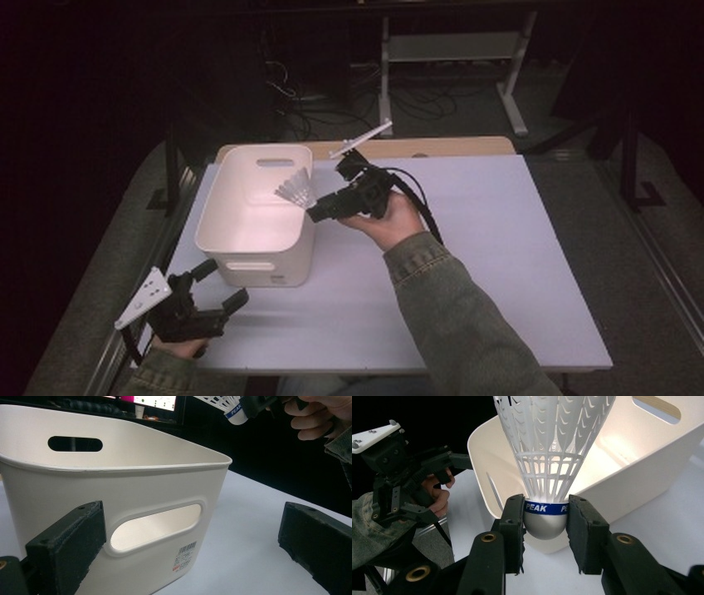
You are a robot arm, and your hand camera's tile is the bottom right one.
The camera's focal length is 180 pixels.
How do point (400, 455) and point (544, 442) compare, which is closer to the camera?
Point (544, 442).
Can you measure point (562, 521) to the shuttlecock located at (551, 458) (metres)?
0.032 m.
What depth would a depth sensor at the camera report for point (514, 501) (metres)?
0.086 m.
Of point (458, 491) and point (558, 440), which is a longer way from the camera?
Point (458, 491).
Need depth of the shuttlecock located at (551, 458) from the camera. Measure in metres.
0.073 m.
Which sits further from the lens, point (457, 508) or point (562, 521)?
Point (457, 508).
